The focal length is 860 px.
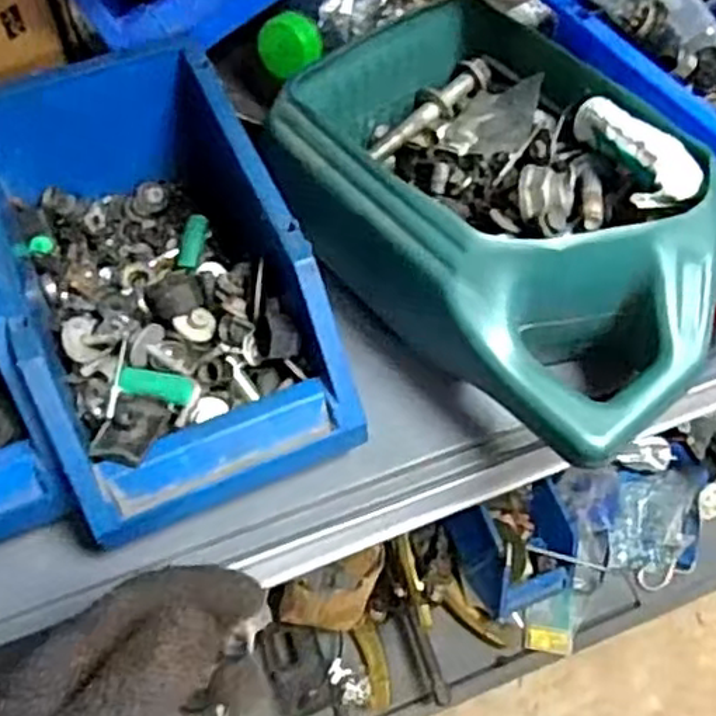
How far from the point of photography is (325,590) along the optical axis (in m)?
1.20

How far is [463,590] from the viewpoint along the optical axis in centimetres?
130.3

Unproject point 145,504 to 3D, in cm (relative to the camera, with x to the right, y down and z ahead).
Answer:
(-10.6, 7.3, 43.6)

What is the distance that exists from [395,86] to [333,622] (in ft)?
2.78

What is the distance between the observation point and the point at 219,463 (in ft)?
1.46

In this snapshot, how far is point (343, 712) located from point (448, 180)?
916mm

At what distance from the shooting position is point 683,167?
463 millimetres

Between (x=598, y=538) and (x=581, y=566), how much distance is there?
0.05m

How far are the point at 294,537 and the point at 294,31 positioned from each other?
0.991 ft

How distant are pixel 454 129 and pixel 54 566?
14.09 inches

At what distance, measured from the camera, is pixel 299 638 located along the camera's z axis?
4.129 ft

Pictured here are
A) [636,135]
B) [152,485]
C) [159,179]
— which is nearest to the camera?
[152,485]

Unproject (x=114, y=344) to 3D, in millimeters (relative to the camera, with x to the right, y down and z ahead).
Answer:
(-128, -7, 459)

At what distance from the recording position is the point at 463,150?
539 mm

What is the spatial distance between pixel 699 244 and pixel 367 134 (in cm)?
22.5

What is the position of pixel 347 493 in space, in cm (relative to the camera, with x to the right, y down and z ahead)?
(-0.5, 7.8, 50.3)

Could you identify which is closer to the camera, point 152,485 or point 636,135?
point 152,485

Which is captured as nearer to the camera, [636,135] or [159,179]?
[636,135]

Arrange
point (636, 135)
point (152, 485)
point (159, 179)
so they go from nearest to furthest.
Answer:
point (152, 485)
point (636, 135)
point (159, 179)

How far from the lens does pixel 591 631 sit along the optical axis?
1313mm

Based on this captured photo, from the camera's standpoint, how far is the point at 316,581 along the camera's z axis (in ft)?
3.93

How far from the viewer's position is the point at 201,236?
0.53 metres
